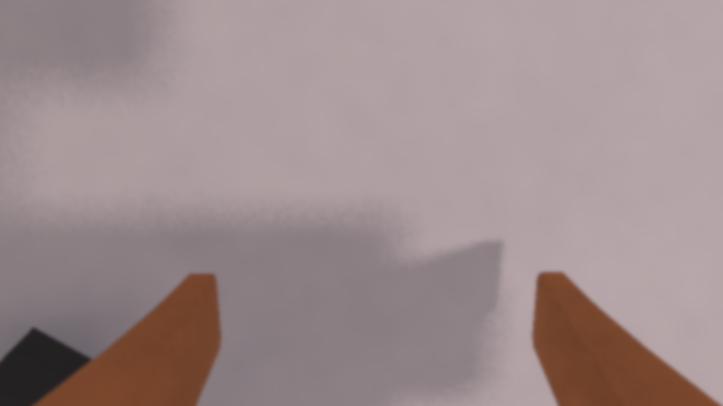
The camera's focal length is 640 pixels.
how far away is the spot at pixel (209, 118) from the camera in this shot
Report lengths in m.
Answer:
0.138m.
Say the depth of the spot at pixel (604, 102). Report lengths in m.
Answer:
Roughly 0.132m.
Please estimate how far the spot at pixel (209, 118) lies from the spot at pixel (610, 43). Report lengths in m.
Answer:
Around 0.086m, point to point.
